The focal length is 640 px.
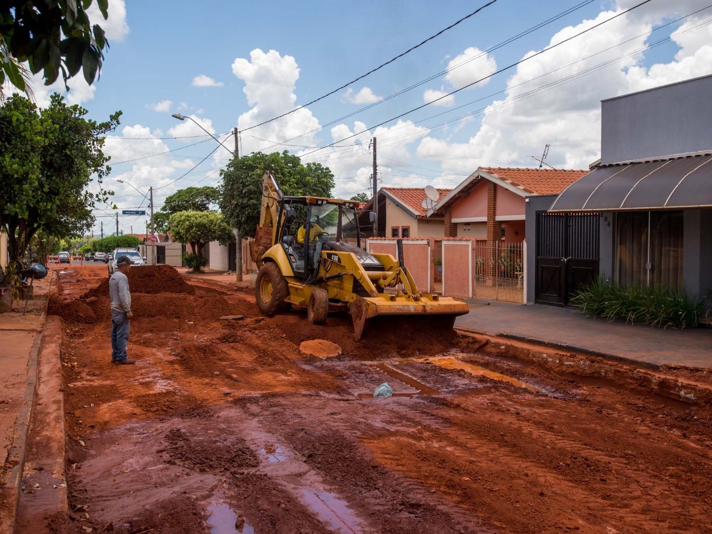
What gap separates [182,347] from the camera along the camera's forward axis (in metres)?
11.8

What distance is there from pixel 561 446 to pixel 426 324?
19.0ft

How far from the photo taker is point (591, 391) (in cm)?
872

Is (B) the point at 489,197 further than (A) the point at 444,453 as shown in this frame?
Yes

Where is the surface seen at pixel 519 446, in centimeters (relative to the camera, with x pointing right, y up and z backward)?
(155, -170, -610)

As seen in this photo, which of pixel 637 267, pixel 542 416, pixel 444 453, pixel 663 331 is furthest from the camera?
pixel 637 267

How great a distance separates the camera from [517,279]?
18478mm

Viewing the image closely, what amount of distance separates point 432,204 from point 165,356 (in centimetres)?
1948

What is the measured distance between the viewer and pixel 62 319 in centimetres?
1577

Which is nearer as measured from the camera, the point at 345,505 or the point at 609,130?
the point at 345,505

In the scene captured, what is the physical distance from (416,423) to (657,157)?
397 inches

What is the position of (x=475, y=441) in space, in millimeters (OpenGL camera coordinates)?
(1154, -1689, -6221)

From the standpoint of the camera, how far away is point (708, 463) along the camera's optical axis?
19.0ft

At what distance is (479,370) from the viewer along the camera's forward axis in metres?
10.0

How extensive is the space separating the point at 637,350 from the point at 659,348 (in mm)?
438

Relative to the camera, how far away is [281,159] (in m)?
26.6

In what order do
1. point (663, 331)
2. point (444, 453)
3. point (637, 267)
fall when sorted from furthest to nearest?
1. point (637, 267)
2. point (663, 331)
3. point (444, 453)

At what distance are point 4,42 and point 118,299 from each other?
6484 millimetres

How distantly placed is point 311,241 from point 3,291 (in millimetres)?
7563

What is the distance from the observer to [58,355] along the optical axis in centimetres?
1032

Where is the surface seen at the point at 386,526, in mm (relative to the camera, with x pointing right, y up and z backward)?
(206, -1752, -4337)

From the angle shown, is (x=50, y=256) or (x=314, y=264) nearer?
(x=314, y=264)

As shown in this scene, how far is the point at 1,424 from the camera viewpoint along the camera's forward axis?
621 centimetres
